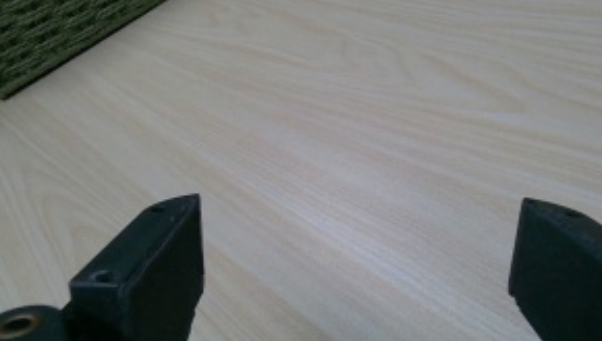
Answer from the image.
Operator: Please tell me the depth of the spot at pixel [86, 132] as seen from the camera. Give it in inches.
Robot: 11.7
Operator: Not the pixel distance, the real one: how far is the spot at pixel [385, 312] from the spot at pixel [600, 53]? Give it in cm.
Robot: 16.4
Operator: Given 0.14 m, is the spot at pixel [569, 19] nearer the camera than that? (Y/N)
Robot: N.
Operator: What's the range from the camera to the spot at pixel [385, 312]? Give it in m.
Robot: 0.152
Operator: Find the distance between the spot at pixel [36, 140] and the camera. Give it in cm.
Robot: 30.7
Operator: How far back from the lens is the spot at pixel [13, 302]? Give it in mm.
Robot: 206
